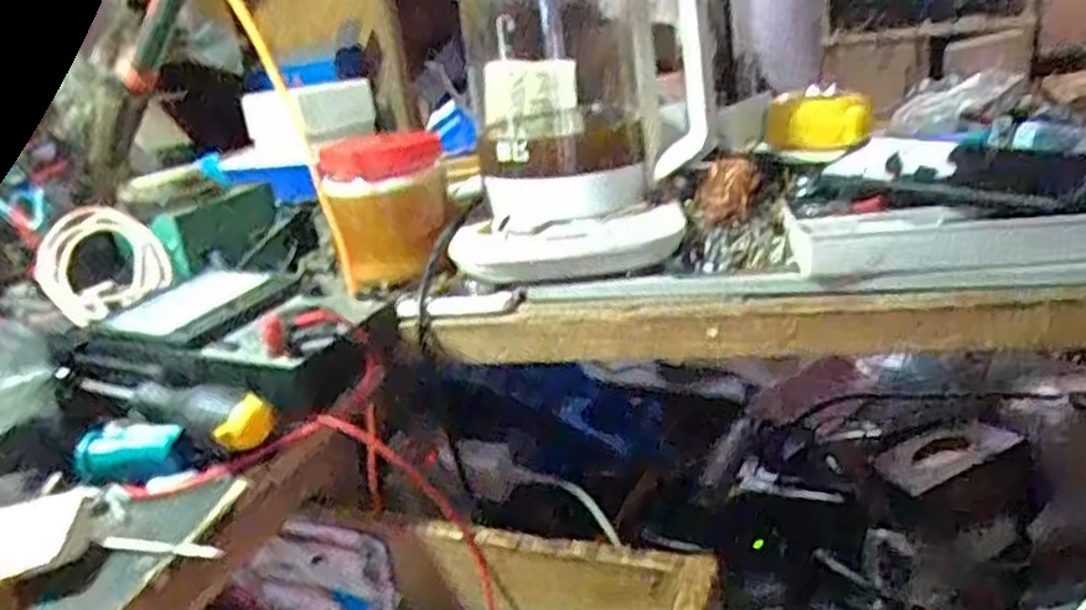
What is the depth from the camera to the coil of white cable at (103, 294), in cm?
64.1
